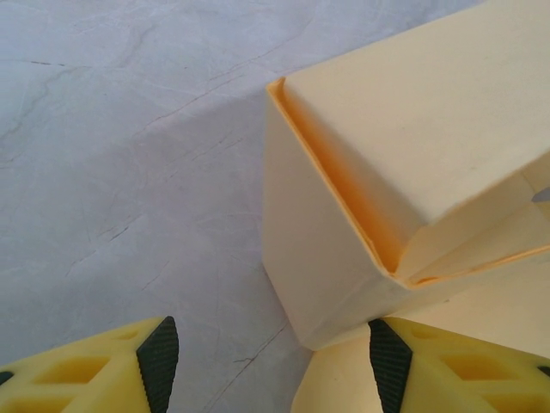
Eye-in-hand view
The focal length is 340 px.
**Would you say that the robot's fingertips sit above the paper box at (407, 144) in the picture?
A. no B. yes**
A

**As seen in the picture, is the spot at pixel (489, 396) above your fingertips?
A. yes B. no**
B

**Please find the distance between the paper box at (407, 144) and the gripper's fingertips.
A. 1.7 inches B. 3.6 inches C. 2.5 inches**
C

